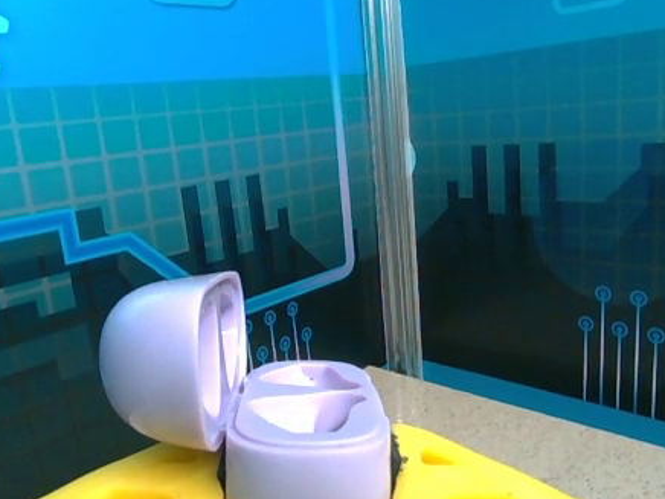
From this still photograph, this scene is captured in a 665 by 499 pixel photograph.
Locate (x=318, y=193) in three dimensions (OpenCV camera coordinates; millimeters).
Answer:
(-19, -71, 749)

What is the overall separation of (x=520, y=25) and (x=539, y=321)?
0.349m

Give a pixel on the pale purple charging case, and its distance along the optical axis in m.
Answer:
(305, 492), 0.066 m

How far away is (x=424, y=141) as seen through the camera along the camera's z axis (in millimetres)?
793

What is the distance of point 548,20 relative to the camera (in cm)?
65.3

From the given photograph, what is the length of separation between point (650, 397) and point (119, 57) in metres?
0.660

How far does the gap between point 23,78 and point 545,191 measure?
555mm

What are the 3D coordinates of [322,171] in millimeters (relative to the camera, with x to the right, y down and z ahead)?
(-13, -98, 750)

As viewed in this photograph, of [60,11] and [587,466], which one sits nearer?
[60,11]

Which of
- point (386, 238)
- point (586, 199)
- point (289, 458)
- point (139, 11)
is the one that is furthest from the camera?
point (386, 238)

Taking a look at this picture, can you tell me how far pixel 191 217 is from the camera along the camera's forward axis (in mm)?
617

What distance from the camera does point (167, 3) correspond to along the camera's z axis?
57.6cm

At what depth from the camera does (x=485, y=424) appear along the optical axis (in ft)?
2.204

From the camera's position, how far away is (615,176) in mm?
643

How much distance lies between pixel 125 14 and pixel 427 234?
471 mm

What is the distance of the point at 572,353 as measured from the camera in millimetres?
720

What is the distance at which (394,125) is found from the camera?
792 millimetres

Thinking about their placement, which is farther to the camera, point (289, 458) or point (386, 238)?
point (386, 238)
